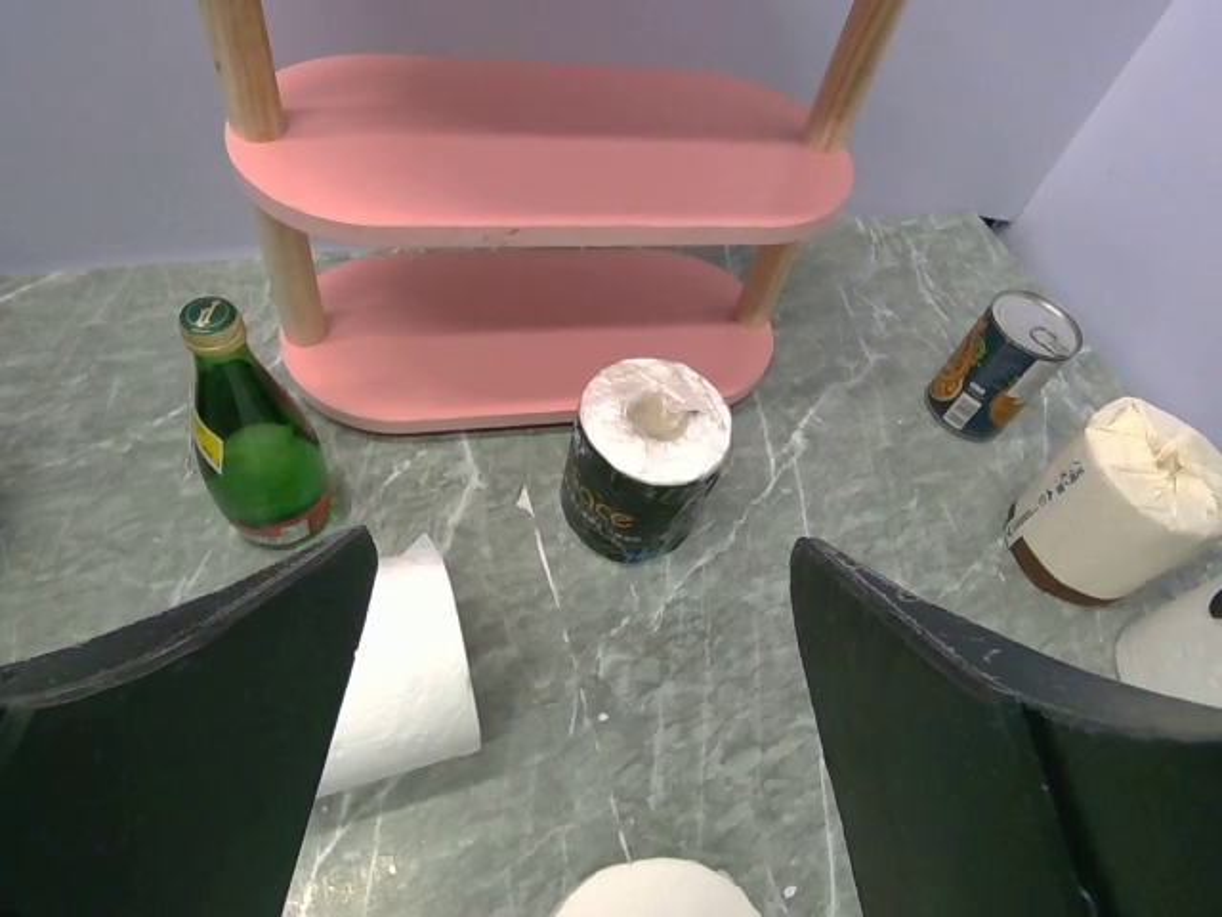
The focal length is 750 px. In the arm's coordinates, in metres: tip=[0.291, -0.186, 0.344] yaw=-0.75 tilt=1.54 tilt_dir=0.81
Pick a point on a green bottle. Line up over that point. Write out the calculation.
Green bottle: pixel (260, 463)
Going straight down, the gripper lands at: (490, 858)
Gap right in the image: about -0.152 m
Gap up in the image: about 0.175 m
Image right, in the arm's axes = (cos(yaw), sin(yaw)) = (cos(-0.75), sin(-0.75)) = (0.732, -0.682)
Image up, in the arm's axes = (-sin(yaw), cos(yaw)) = (0.682, 0.732)
Move = gap right * image right + gap up * image up = -0.152 * (0.732, -0.682) + 0.175 * (0.682, 0.732) = (0.008, 0.232) m
Goal = tip + move = (0.291, -0.186) + (0.008, 0.232) = (0.299, 0.046) m
Distance to move = sqrt(0.008^2 + 0.232^2) = 0.232 m
Already lined up (within 0.02 m)? 0.232 >= 0.02, so no
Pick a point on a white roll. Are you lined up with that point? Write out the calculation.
White roll: pixel (409, 717)
Going straight down, the gripper lands at: (490, 858)
Gap right in the image: about -0.047 m
Gap up in the image: about 0.043 m
Image right, in the arm's axes = (cos(yaw), sin(yaw)) = (cos(-0.75), sin(-0.75)) = (0.732, -0.682)
Image up, in the arm's axes = (-sin(yaw), cos(yaw)) = (0.682, 0.732)
Move = gap right * image right + gap up * image up = -0.047 * (0.732, -0.682) + 0.043 * (0.682, 0.732) = (-0.005, 0.064) m
Goal = tip + move = (0.291, -0.186) + (-0.005, 0.064) = (0.286, -0.122) m
Distance to move = sqrt((-0.005)^2 + 0.064^2) = 0.064 m
Lined up (within 0.02 m)? 0.064 >= 0.02, so no
